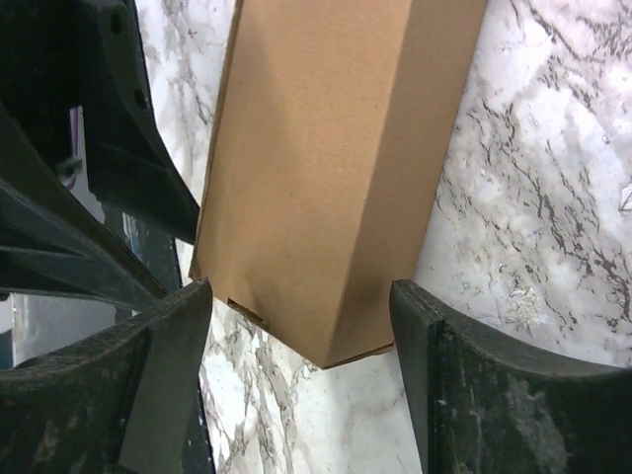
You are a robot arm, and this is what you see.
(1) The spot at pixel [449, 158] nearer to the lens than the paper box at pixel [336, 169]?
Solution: Nope.
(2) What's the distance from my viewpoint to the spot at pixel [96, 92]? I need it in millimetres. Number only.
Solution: 172
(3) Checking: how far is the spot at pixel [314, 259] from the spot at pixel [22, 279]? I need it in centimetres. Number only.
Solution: 12.6
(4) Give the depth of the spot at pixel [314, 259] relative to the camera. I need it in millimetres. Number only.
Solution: 141
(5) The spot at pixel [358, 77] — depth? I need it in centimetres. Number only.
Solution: 13.0
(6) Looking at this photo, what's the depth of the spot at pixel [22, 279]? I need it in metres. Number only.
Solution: 0.163
